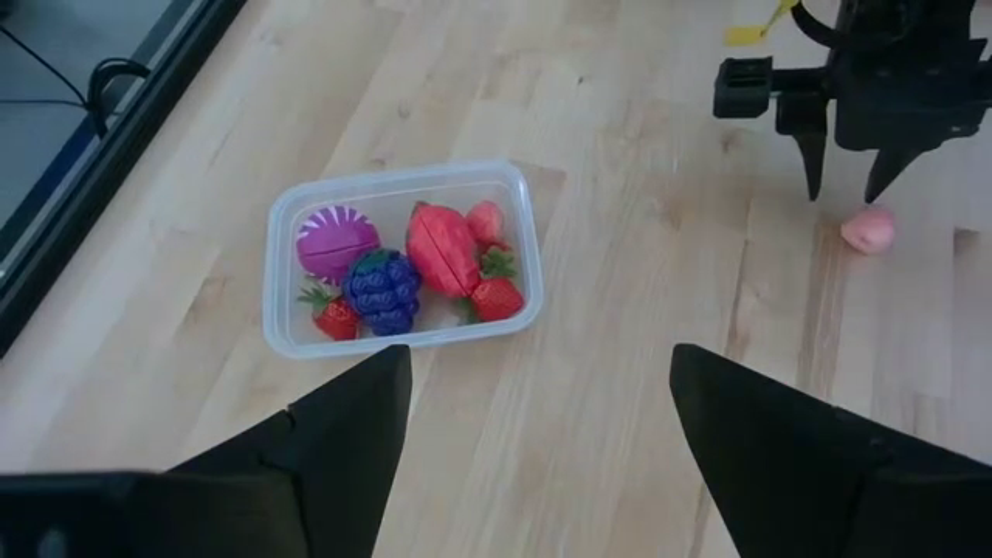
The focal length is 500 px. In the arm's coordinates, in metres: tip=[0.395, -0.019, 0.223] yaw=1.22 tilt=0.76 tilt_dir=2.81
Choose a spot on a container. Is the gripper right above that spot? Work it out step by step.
Container: pixel (372, 191)
Spot straight below the gripper: (524, 458)
Gap right in the image ~ -0.103 m
Gap up in the image ~ 0.170 m
Image right, in the arm's axes = (cos(yaw), sin(yaw)) = (cos(1.22), sin(1.22)) = (0.344, 0.939)
Image up, in the arm's axes = (-sin(yaw), cos(yaw)) = (-0.939, 0.344)
Move = gap right * image right + gap up * image up = -0.103 * (0.344, 0.939) + 0.170 * (-0.939, 0.344) = (-0.195, -0.038) m
New position = tip + move = (0.395, -0.019) + (-0.195, -0.038) = (0.200, -0.057) m
Distance to move = sqrt((-0.195)**2 + (-0.038)**2) = 0.199 m
Lined up (within 0.02 m)? 0.199 >= 0.02, so no
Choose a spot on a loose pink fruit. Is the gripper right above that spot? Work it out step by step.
Loose pink fruit: pixel (868, 233)
Spot straight below the gripper: (524, 458)
Gap right in the image ~ 0.249 m
Gap up in the image ~ 0.151 m
Image right, in the arm's axes = (cos(yaw), sin(yaw)) = (cos(1.22), sin(1.22)) = (0.344, 0.939)
Image up, in the arm's axes = (-sin(yaw), cos(yaw)) = (-0.939, 0.344)
Move = gap right * image right + gap up * image up = 0.249 * (0.344, 0.939) + 0.151 * (-0.939, 0.344) = (-0.056, 0.286) m
New position = tip + move = (0.395, -0.019) + (-0.056, 0.286) = (0.339, 0.267) m
Distance to move = sqrt((-0.056)**2 + 0.286**2) = 0.291 m
Lined up (within 0.02 m)? 0.291 >= 0.02, so no
